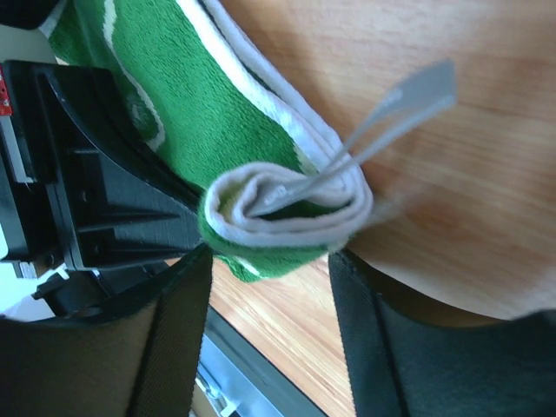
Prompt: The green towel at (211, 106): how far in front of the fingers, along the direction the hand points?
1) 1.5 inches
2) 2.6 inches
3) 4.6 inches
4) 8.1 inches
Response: 1

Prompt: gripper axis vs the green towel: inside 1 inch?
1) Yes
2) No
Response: 2

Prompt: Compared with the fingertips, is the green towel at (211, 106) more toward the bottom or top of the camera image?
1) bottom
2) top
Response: 2

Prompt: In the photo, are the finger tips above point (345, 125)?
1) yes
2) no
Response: 2

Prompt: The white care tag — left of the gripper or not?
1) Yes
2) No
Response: 2

